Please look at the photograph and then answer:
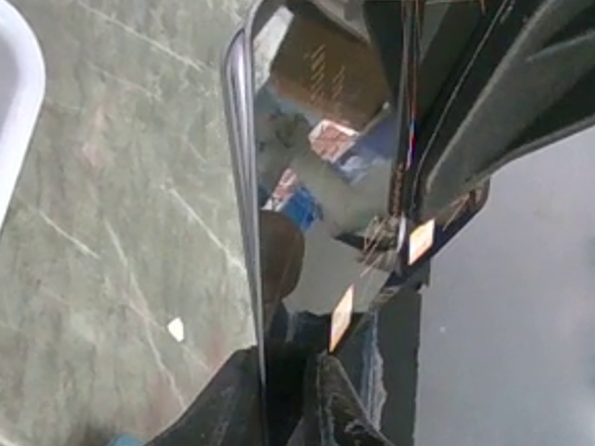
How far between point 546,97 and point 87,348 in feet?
0.681

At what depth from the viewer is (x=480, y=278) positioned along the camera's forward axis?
0.615 m

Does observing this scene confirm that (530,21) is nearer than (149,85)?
Yes

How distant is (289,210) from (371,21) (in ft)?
0.103

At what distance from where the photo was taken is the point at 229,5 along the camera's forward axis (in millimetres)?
425

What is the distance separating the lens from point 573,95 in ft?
0.639

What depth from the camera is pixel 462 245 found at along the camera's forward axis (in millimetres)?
598

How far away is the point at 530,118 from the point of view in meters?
0.186

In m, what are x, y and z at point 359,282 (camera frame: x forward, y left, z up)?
(0.150, -0.011, -0.010)

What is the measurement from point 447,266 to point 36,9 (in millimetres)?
328

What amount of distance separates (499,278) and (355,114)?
0.526m

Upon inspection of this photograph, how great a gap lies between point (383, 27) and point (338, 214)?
3.0 centimetres

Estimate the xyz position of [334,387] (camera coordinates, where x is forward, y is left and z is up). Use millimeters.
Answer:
(121, -5, -23)

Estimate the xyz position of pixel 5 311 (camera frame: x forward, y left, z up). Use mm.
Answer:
(305, 99, -30)

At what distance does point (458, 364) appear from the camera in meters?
0.571

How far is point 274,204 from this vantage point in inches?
5.08

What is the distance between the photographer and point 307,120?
0.431 feet

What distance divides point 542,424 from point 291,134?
613 mm

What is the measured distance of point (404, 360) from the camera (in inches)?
20.06
